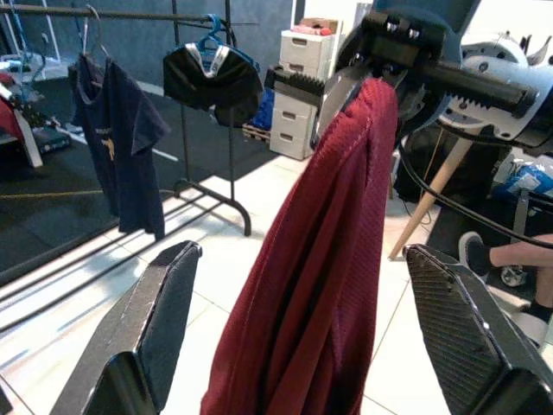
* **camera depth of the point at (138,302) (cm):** 7.8
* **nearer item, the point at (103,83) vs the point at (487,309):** point at (487,309)
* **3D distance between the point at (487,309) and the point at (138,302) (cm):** 7.7
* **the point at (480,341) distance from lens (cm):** 7.2
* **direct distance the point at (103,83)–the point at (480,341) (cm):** 98.1
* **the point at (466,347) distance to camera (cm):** 7.6
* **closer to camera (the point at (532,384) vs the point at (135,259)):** point at (532,384)
